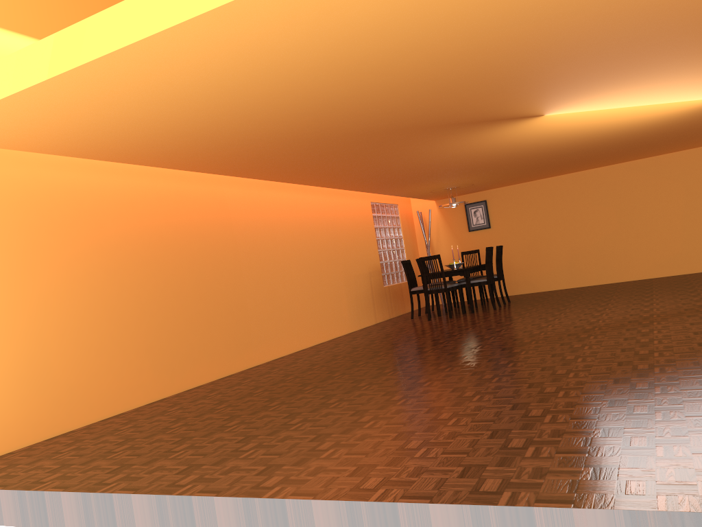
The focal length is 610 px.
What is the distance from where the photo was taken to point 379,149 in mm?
5040

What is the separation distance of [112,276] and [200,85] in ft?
6.95

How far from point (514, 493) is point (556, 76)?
269cm

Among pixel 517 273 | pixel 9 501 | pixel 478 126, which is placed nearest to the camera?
pixel 9 501

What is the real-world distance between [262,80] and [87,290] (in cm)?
221

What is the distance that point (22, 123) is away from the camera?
2999mm

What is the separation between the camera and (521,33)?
2841 millimetres

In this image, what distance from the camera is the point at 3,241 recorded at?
3744 mm

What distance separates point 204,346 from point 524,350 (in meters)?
2.65

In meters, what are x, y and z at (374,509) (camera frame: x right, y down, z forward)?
(0.08, 0.79, 1.94)

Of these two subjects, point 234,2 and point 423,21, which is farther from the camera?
point 423,21

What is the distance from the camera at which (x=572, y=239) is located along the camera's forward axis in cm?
919

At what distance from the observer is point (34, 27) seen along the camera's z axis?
417 centimetres

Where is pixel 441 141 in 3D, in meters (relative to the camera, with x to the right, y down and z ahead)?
(0.76, -1.03, 5.10)

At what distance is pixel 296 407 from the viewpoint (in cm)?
358

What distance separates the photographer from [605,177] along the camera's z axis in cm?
893

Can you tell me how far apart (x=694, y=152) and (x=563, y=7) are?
6.98 meters

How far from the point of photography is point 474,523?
1.80 meters

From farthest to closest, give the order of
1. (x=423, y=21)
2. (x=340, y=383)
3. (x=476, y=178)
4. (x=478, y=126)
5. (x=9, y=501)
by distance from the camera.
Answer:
(x=476, y=178) > (x=478, y=126) > (x=340, y=383) > (x=9, y=501) > (x=423, y=21)

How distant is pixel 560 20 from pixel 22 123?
103 inches

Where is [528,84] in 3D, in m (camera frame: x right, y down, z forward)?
(1.09, -1.10, 3.75)

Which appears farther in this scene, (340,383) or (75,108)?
(340,383)

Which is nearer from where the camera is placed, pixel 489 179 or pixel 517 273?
pixel 489 179
